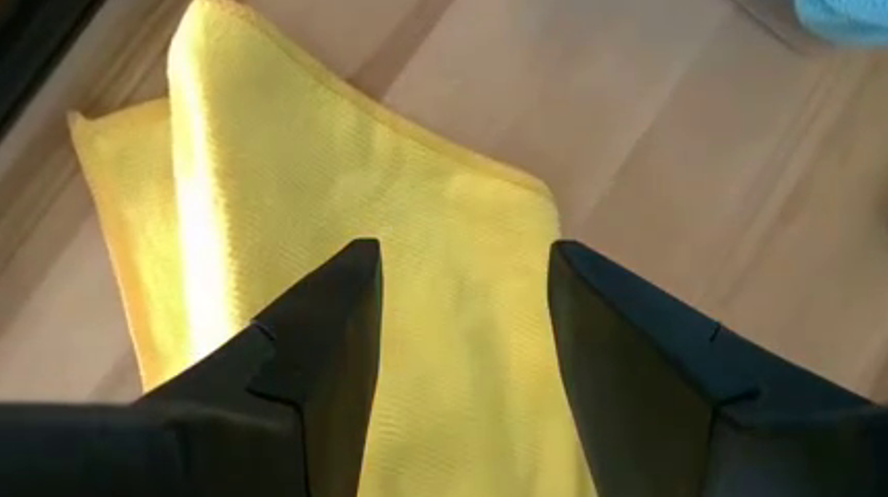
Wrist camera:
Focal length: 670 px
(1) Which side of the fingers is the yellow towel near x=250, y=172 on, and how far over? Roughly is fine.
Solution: 0.06 m to the left
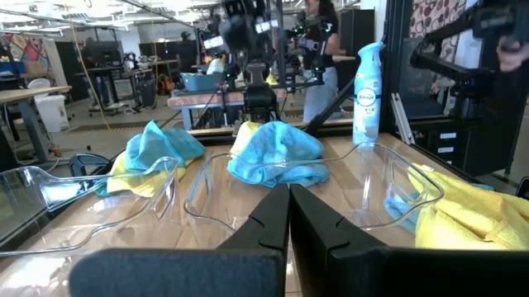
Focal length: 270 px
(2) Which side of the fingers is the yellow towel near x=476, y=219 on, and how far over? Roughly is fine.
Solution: 0.20 m to the right
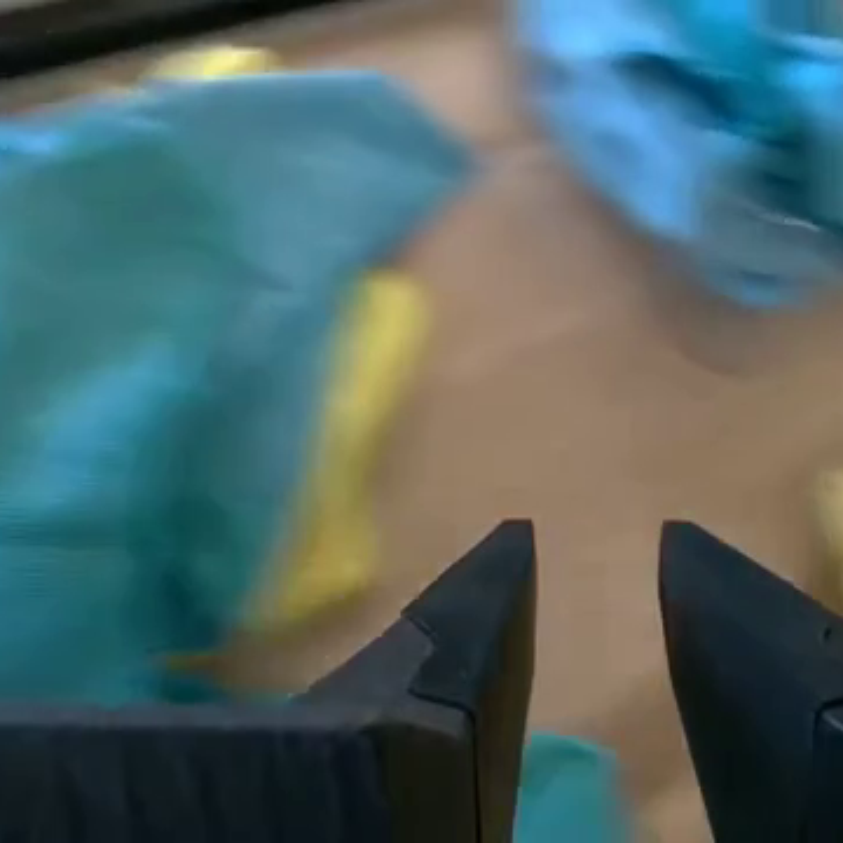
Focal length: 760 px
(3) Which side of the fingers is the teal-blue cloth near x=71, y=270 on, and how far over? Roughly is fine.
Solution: 0.14 m to the left
